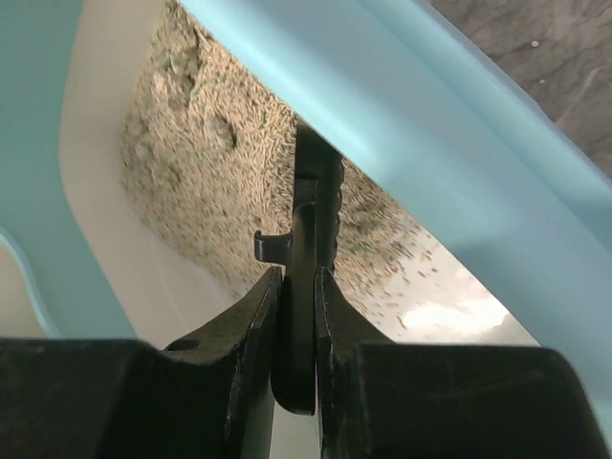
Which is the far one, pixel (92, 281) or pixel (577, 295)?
Pixel (92, 281)

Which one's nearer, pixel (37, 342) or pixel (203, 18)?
Pixel (37, 342)

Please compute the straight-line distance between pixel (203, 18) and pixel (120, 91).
27.6 cm

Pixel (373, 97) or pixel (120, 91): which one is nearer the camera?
Pixel (373, 97)

